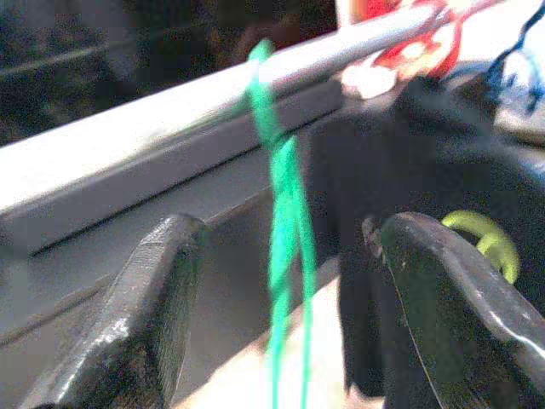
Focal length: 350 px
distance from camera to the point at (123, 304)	5.9 cm
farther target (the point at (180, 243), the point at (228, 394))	the point at (228, 394)
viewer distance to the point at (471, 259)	6.9 cm
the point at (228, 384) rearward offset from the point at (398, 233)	79.3 cm
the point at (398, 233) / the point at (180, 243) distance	5.5 cm
